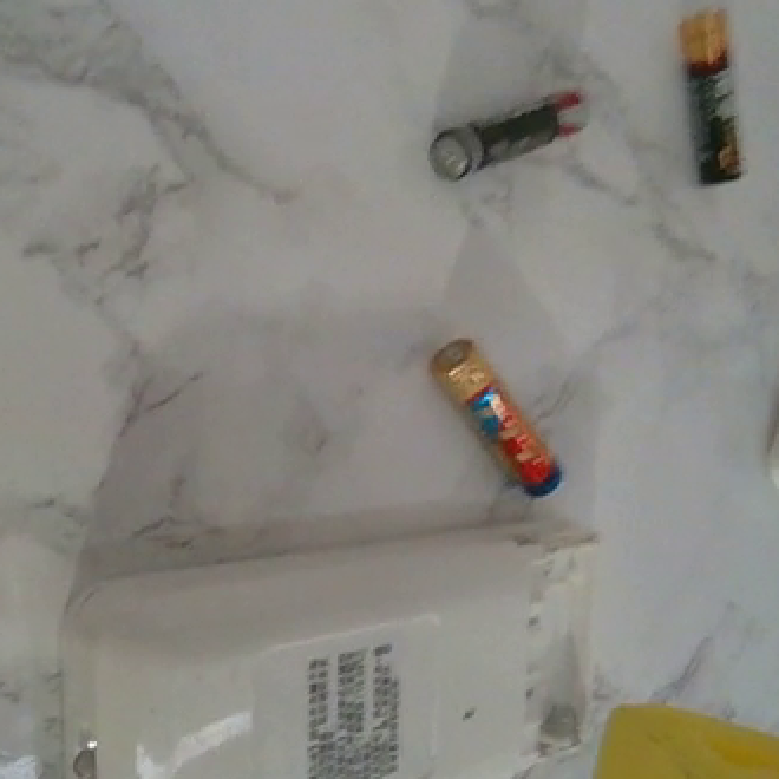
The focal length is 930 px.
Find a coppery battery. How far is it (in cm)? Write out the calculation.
Position in the image: (707, 31)
Opposite edges: (702, 13), (719, 182)
Size in pixels = √((719 - 702)² + (182 - 13)²) = 170 px
Actual size ≈ 4.2 cm
Distance from the camera = focal length · actual size / size in pixels = 930 · 4.2 / 170 = 23.0 cm
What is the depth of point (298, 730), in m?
0.15
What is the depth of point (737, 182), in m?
0.26
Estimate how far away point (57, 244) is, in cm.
14.2
